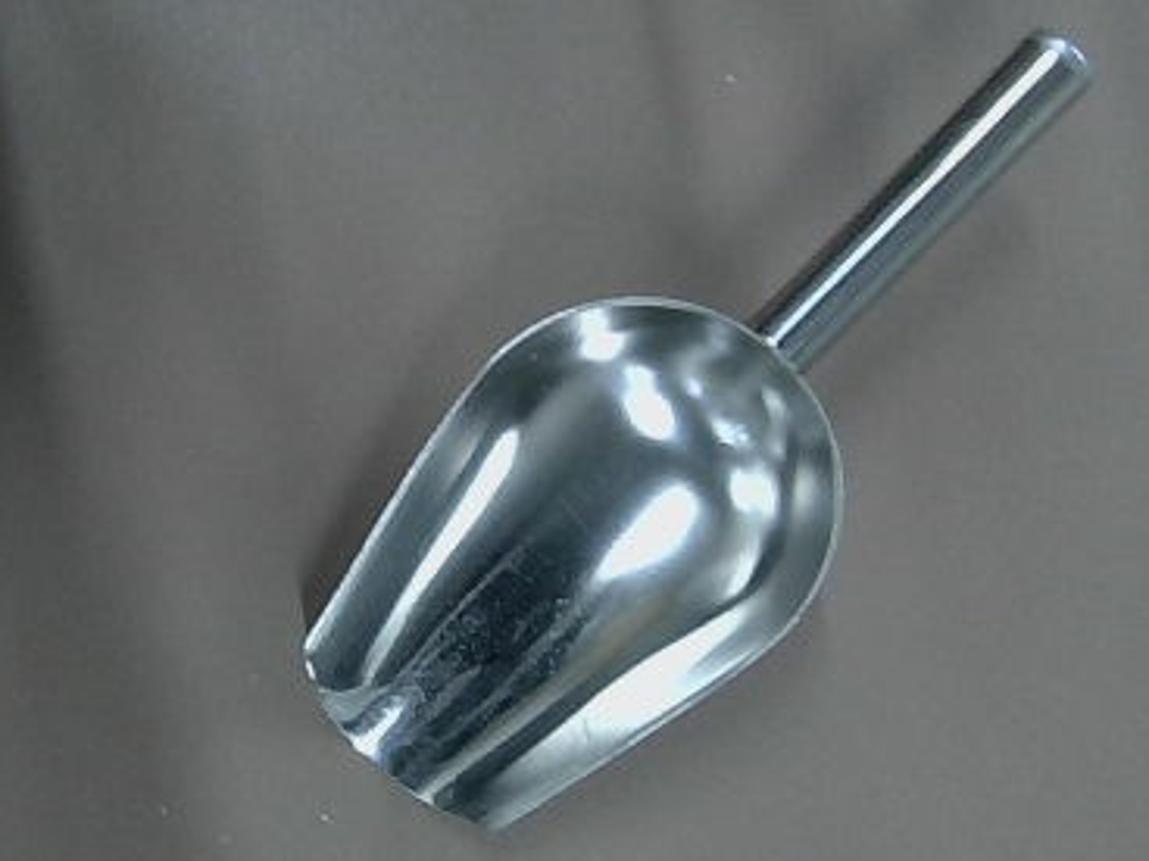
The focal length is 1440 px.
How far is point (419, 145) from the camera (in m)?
0.38
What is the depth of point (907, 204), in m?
0.33
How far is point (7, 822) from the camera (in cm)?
38.8
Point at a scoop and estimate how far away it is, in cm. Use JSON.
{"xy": [610, 525], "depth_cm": 36.3}
